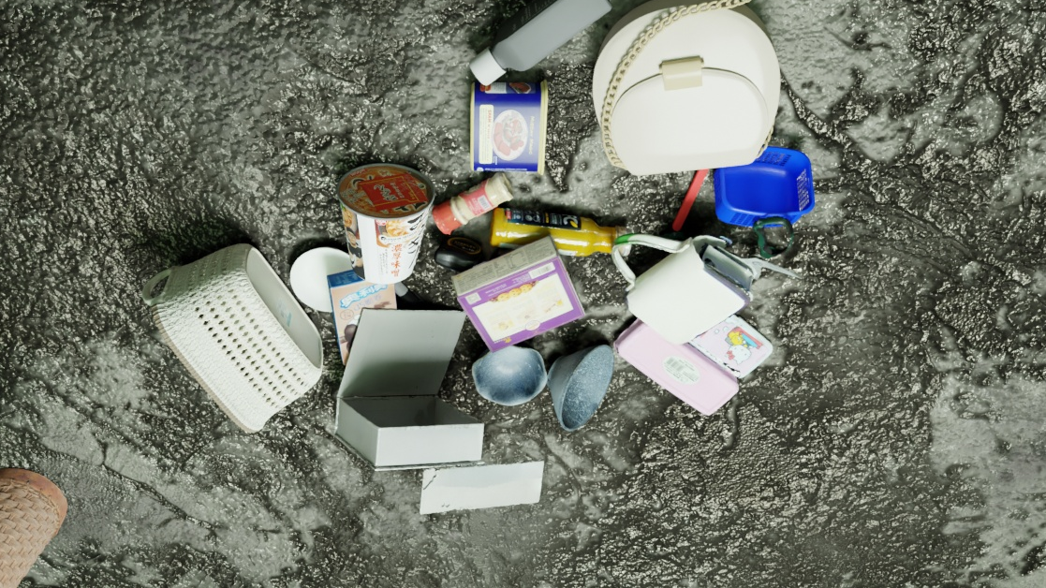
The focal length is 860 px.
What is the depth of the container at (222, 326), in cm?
117.0
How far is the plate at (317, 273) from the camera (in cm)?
120.6
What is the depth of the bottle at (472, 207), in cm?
113.6
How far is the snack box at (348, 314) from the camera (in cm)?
120.5
